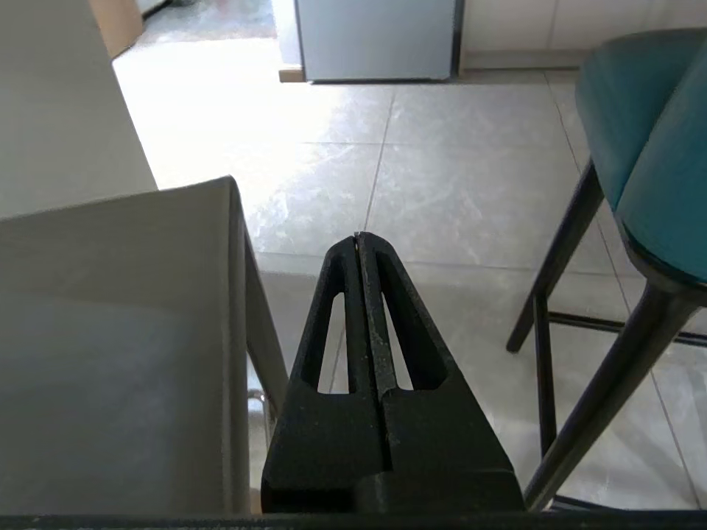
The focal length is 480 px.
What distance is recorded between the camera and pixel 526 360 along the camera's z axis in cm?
97.6

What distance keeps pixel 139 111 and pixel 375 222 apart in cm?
130.4

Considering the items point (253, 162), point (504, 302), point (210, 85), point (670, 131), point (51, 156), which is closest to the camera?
point (670, 131)

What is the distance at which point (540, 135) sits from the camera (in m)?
1.640

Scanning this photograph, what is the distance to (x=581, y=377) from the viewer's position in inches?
37.22

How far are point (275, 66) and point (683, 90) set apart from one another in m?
2.206

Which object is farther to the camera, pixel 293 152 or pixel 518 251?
pixel 293 152

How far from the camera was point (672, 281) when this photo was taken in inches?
15.33

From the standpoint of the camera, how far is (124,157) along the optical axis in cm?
103.3

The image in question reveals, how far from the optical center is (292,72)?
2.094 meters

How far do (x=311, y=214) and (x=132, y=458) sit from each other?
3.845ft

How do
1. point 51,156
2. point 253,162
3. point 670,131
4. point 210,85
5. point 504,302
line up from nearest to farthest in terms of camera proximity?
1. point 670,131
2. point 51,156
3. point 504,302
4. point 253,162
5. point 210,85

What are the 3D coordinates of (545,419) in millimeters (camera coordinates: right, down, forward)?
(269, 218, 687)

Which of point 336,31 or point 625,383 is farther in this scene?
point 336,31

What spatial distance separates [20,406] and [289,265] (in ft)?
3.134

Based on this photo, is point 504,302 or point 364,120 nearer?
point 504,302

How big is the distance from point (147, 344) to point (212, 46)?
2.689m

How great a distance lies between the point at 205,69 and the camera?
2319 millimetres

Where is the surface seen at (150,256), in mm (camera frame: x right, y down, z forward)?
(-152, -6, 343)

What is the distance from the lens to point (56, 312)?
0.301 m

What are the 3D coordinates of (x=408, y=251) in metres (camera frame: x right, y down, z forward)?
(0.138, -0.036, 1.240)

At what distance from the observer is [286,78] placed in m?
2.122

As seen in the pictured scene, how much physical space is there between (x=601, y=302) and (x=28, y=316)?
110.1 cm
